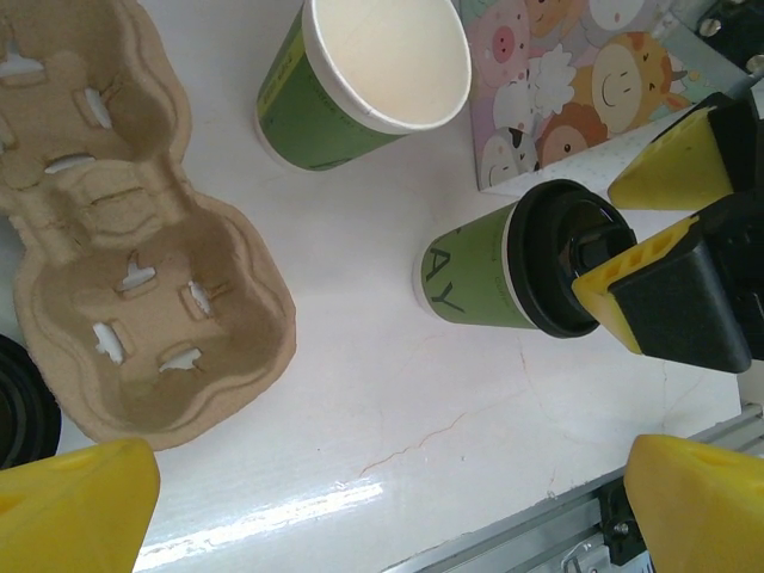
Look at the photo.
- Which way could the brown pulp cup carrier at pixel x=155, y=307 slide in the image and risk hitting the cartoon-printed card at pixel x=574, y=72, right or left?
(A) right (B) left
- A
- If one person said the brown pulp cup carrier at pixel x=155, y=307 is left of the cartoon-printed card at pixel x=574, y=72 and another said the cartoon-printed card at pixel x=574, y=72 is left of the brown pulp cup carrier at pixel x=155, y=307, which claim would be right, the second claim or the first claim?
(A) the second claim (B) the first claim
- B
